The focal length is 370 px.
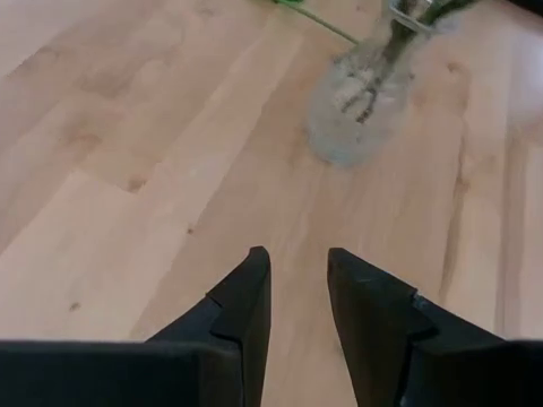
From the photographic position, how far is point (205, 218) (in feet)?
0.877

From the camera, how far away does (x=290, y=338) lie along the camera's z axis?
241 millimetres

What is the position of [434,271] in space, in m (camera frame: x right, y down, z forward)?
(0.130, 0.055, 0.293)

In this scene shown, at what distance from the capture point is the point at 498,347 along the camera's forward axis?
0.038m

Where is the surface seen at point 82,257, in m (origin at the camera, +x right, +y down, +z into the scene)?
(-0.123, 0.035, 0.233)

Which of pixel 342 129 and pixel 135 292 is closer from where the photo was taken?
pixel 135 292

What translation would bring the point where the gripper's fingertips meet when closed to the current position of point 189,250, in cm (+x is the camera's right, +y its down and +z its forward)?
(-6.5, 1.2, 14.4)

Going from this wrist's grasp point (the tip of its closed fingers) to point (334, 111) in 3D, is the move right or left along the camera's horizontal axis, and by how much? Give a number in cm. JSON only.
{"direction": "right", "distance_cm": 4.0}

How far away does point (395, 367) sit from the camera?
0.062 meters

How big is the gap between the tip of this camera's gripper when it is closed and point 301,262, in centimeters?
16.2

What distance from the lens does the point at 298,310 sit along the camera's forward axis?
0.826 feet

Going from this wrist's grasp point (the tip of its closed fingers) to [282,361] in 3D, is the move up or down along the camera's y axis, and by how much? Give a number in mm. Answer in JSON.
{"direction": "down", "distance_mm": 81}

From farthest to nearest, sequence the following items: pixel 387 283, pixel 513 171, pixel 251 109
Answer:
pixel 513 171 → pixel 251 109 → pixel 387 283

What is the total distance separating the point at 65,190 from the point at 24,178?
0.094ft

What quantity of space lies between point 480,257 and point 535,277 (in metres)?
0.053

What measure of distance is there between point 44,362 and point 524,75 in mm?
574

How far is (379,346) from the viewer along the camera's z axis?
0.226ft

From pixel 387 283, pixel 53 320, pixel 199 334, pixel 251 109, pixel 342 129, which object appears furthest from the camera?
pixel 251 109

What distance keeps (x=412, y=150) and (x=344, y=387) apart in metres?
0.222

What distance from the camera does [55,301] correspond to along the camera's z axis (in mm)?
218

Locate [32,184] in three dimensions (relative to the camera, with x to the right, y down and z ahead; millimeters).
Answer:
(-165, -13, 247)

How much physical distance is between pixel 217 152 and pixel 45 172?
125 millimetres

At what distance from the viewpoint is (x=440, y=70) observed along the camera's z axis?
1.391 ft

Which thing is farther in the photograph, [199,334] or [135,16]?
[135,16]

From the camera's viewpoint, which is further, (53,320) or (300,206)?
(300,206)

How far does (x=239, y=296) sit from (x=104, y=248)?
196 mm

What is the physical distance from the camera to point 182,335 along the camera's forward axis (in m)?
0.060
